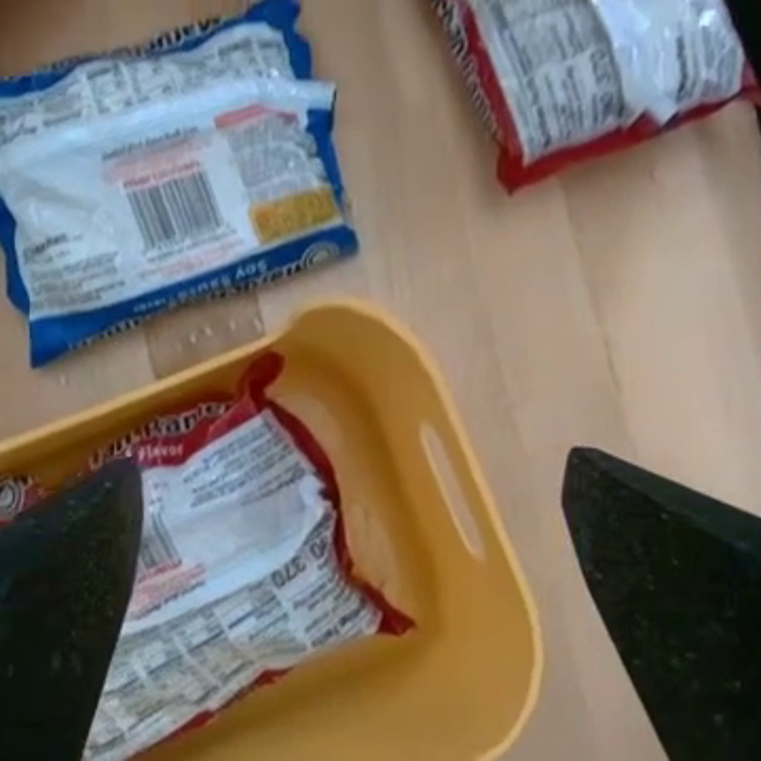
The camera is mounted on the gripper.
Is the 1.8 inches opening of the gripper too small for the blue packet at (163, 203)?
Yes.
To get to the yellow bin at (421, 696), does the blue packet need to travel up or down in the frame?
Down.
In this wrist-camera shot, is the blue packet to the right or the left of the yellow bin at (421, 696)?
Left.
